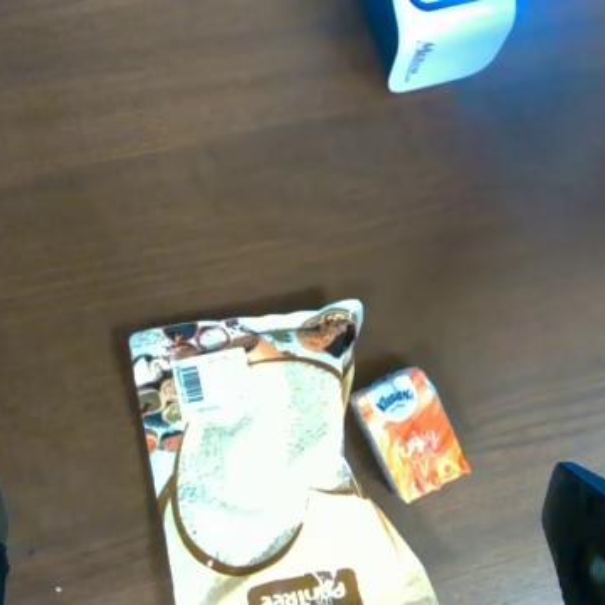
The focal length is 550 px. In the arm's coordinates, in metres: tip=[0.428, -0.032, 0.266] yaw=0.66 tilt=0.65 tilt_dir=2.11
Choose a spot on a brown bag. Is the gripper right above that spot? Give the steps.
Brown bag: at (252, 462)
Spot straight below the gripper: (239, 433)
Gap right in the picture: about 0.009 m
Gap up in the picture: about -0.018 m
Picture right, in the arm's axes = (cos(yaw), sin(yaw)) = (cos(0.66), sin(0.66)) = (0.790, 0.613)
Picture up, in the arm's axes = (-sin(yaw), cos(yaw)) = (-0.613, 0.790)
Move = gap right * picture right + gap up * picture up = 0.009 * (0.790, 0.613) + (-0.018) * (-0.613, 0.790) = (0.018, -0.009) m
Goal = tip + move = (0.428, -0.032) + (0.018, -0.009) = (0.446, -0.041) m
Distance to move = sqrt(0.018^2 + (-0.009)^2) = 0.02012 m
Lined up (within 0.02 m)? 0.02012 >= 0.02, so no
